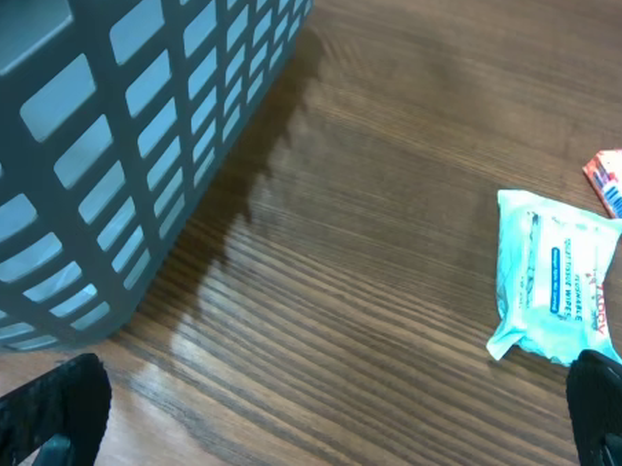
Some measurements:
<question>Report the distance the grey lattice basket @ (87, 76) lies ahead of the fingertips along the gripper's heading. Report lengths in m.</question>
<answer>0.060 meters</answer>
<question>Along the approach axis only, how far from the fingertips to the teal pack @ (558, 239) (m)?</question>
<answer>0.174 meters</answer>
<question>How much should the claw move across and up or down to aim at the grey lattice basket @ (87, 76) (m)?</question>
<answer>0.071 meters left, 0.053 meters up</answer>
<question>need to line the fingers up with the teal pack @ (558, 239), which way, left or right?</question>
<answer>right</answer>
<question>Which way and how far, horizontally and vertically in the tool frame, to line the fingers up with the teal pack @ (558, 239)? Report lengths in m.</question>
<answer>0.136 meters right, 0.062 meters down</answer>
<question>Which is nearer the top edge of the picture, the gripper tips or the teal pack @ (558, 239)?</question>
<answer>the teal pack @ (558, 239)</answer>
